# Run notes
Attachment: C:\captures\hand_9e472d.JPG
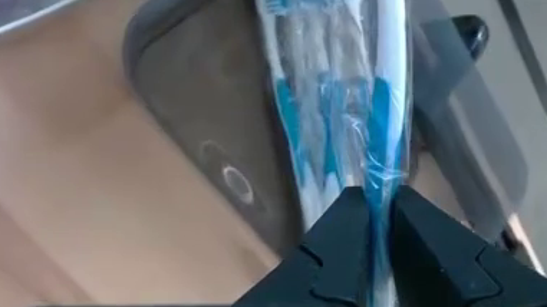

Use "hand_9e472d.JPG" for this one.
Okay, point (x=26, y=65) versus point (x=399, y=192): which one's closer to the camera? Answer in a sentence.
Of point (x=26, y=65) and point (x=399, y=192), the one in front from the camera's view is point (x=399, y=192).
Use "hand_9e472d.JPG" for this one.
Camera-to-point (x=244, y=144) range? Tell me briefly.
Measured from the camera, point (x=244, y=144) is 27.0 centimetres away.
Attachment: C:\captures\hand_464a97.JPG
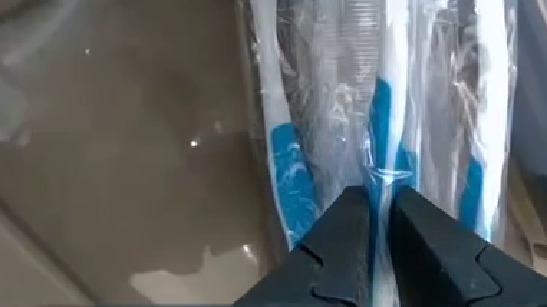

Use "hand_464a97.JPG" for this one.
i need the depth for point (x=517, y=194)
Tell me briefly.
In camera coordinates, point (x=517, y=194) has a depth of 15.9 centimetres.
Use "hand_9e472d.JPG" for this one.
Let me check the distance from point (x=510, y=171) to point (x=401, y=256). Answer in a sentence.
The real-world distance between point (x=510, y=171) and point (x=401, y=256) is approximately 20.3 centimetres.
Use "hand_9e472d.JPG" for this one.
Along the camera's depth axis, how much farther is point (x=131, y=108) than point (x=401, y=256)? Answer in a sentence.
The depth of point (x=131, y=108) exceeds that of point (x=401, y=256) by 15.7 centimetres.
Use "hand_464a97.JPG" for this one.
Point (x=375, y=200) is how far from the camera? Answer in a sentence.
Seen from the camera, point (x=375, y=200) lies at a depth of 9.4 centimetres.
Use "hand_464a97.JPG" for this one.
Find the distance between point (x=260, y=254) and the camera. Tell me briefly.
The image puts point (x=260, y=254) at a depth of 14.0 centimetres.
